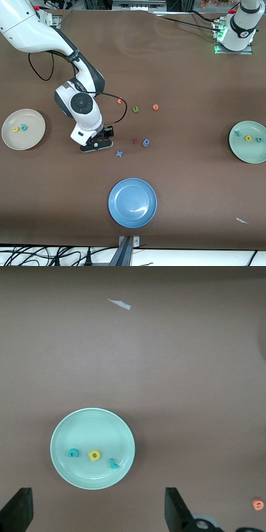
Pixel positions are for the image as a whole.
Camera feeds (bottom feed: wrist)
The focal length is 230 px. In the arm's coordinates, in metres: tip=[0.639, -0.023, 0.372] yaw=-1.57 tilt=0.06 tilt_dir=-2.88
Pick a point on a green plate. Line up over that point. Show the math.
Green plate: pixel (91, 428)
Where the gripper would land: (106, 412)
Offset right in the image ~ -0.037 m
Offset up in the image ~ -0.041 m
Image right, in the arm's axes = (cos(yaw), sin(yaw)) = (cos(-1.57), sin(-1.57)) = (0.001, -1.000)
Image up, in the arm's axes = (-sin(yaw), cos(yaw)) = (1.000, 0.001)
Move = offset right * image right + offset up * image up = -0.037 * (0.001, -1.000) + (-0.041) * (1.000, 0.001) = (-0.041, 0.037) m
New position = tip + move = (0.639, -0.023) + (-0.041, 0.037) = (0.598, 0.014) m
Length of the move = sqrt((-0.041)**2 + 0.037**2) = 0.055 m
Already lined up (within 0.02 m)? 0.055 >= 0.02, so no
